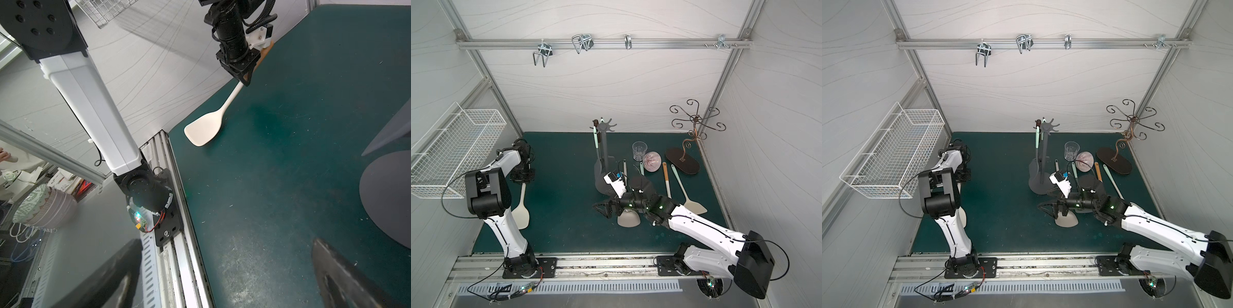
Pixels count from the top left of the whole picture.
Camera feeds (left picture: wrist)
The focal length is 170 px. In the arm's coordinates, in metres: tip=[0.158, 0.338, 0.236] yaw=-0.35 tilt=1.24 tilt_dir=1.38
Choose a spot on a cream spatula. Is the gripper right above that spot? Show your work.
Cream spatula: pixel (203, 130)
Spot straight below the gripper: (294, 292)
Error right in the picture ≈ -0.164 m
Error up in the picture ≈ 0.365 m
Picture right, in the arm's axes = (cos(yaw), sin(yaw)) = (cos(-0.35), sin(-0.35)) = (0.939, -0.343)
Picture up, in the arm's axes = (-sin(yaw), cos(yaw)) = (0.343, 0.939)
Move = error right * picture right + error up * picture up = -0.164 * (0.939, -0.343) + 0.365 * (0.343, 0.939) = (-0.029, 0.399) m
New position = tip + move = (0.158, 0.338) + (-0.029, 0.399) = (0.129, 0.737) m
Length of the move = sqrt((-0.029)^2 + 0.399^2) = 0.400 m
Lined up (within 0.02 m)? 0.400 >= 0.02, so no
